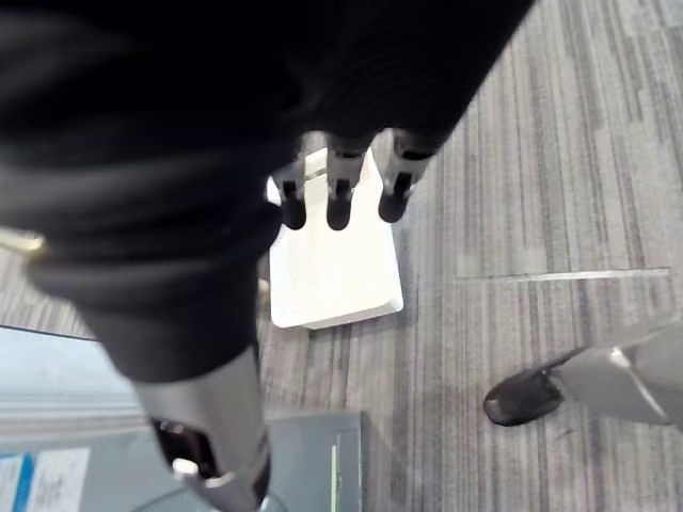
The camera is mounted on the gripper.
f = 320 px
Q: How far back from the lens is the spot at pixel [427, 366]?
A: Its depth is about 60.5 cm.
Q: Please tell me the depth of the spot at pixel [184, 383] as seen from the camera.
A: Roughly 6.1 cm from the viewpoint.
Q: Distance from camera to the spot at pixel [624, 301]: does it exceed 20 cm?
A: Yes
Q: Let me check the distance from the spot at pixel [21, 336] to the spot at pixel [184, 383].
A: That's roughly 77.9 cm.
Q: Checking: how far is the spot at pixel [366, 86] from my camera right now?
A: About 6.8 cm.
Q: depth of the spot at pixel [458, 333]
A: Looks like 59.8 cm.
